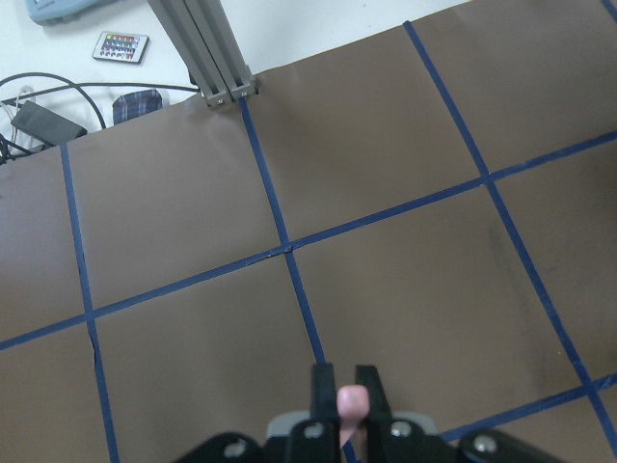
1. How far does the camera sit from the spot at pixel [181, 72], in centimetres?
66.0cm.
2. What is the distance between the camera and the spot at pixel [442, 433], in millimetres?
444mm.
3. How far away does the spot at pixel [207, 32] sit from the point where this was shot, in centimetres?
48.1cm.
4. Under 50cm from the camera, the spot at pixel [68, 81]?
No.
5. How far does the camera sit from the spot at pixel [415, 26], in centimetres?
58.1cm.
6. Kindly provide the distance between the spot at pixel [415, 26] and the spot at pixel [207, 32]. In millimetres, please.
272mm.
